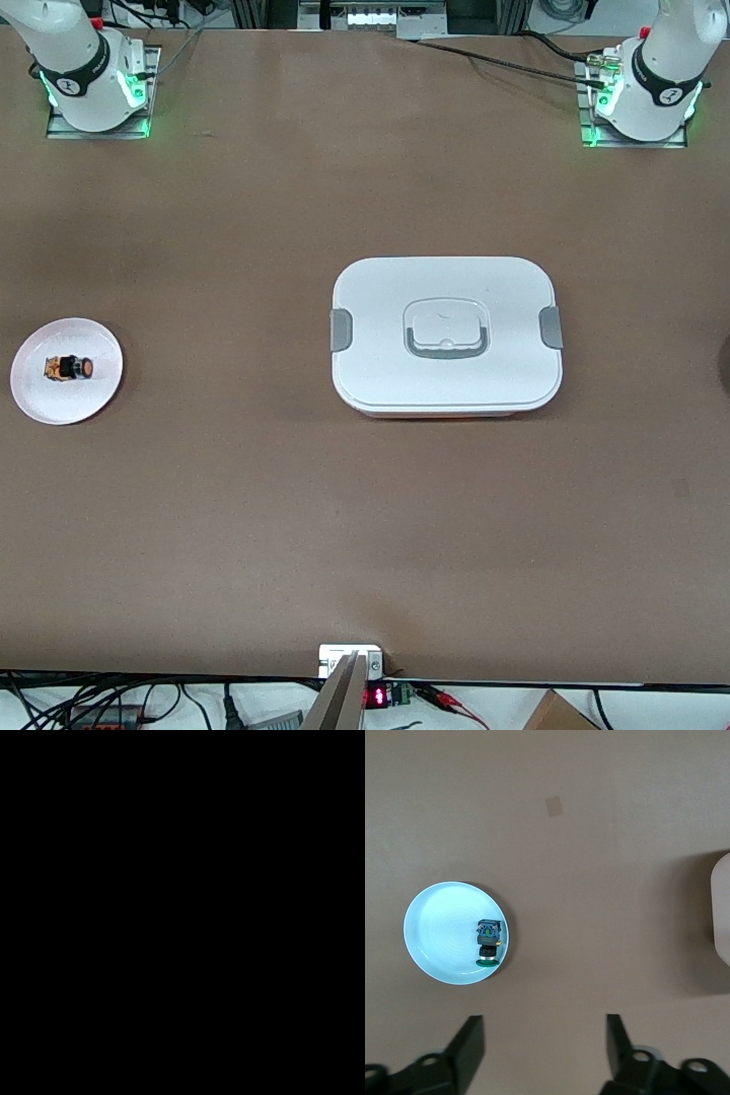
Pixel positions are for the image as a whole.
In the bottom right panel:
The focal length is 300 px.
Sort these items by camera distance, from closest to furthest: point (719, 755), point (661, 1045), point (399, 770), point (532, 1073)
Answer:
1. point (719, 755)
2. point (399, 770)
3. point (661, 1045)
4. point (532, 1073)

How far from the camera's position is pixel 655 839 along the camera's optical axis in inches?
18.89

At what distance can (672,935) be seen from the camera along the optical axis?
50.5 centimetres

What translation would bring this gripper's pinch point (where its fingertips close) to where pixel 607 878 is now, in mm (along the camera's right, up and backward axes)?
(104, 123, -335)

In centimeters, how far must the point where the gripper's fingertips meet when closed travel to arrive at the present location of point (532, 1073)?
48.9

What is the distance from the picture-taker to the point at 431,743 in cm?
48.9

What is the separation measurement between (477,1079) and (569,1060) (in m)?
0.192

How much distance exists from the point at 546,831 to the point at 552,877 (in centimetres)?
7.7

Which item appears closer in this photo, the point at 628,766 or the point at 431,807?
the point at 628,766

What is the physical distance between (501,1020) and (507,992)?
0.060m

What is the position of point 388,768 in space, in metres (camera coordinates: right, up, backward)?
(-0.262, 0.239, -0.503)

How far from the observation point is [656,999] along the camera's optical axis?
528mm

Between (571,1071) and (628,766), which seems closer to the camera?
(628,766)

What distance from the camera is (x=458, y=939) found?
0.542 m

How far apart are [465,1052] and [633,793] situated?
1.512ft

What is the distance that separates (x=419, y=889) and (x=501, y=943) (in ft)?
0.580

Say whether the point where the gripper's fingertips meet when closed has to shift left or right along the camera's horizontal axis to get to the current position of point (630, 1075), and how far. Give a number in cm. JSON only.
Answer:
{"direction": "right", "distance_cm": 2.9}

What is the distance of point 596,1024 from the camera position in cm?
54.8

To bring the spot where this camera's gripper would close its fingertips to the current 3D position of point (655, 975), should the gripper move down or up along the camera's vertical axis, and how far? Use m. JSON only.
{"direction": "down", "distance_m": 0.051}

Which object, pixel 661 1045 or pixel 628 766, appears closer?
pixel 628 766

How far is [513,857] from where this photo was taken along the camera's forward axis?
508 mm

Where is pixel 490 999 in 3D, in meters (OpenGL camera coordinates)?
(-0.108, -0.164, -0.559)

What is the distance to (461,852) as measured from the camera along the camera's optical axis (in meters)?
0.515

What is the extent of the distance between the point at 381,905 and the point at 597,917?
38.7cm

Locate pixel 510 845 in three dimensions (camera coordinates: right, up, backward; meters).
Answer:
(-0.062, 0.114, -0.505)

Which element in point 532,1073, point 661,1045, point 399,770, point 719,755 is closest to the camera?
point 719,755

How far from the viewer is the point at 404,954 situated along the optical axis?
56.0 centimetres
